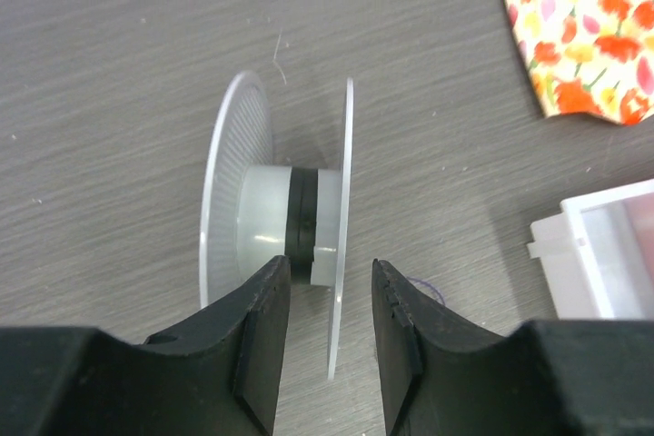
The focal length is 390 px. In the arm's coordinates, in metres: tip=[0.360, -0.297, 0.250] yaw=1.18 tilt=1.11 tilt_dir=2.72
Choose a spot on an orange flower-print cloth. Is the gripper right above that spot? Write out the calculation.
Orange flower-print cloth: at (620, 54)
Going straight down, the gripper lands at: (324, 284)
Offset right in the image ≈ 0.291 m
Offset up in the image ≈ 0.227 m
Image right, in the arm's axes = (cos(yaw), sin(yaw)) = (cos(1.18), sin(1.18)) = (0.381, 0.925)
Image up, in the arm's axes = (-sin(yaw), cos(yaw)) = (-0.925, 0.381)
Move = offset right × image right + offset up × image up = 0.291 × (0.381, 0.925) + 0.227 × (-0.925, 0.381) = (-0.099, 0.356) m
Target = tip + move = (0.360, -0.297) + (-0.099, 0.356) = (0.261, 0.059) m
Length of the move = √((-0.099)² + 0.356²) = 0.370 m
Lined up (within 0.02 m)? 0.370 ≥ 0.02, so no
